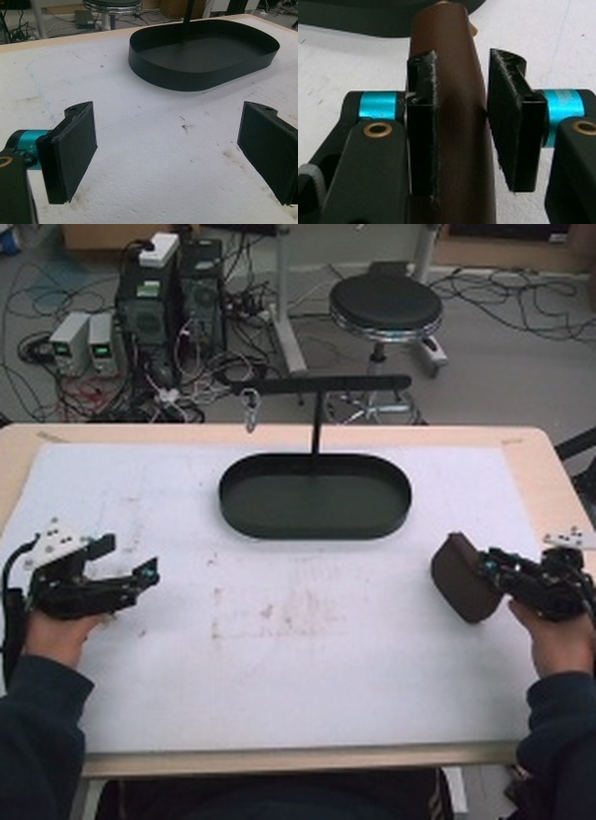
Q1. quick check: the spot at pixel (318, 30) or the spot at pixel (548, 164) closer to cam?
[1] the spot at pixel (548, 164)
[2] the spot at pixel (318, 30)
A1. [1] the spot at pixel (548, 164)

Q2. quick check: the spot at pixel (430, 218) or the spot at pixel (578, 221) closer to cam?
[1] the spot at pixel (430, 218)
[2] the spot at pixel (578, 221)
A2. [2] the spot at pixel (578, 221)

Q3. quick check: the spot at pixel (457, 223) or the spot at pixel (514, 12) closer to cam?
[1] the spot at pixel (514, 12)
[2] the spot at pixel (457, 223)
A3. [2] the spot at pixel (457, 223)

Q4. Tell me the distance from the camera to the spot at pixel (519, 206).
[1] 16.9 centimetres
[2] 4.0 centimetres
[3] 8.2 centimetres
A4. [1] 16.9 centimetres

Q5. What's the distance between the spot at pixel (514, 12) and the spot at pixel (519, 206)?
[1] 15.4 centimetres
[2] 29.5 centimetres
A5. [1] 15.4 centimetres

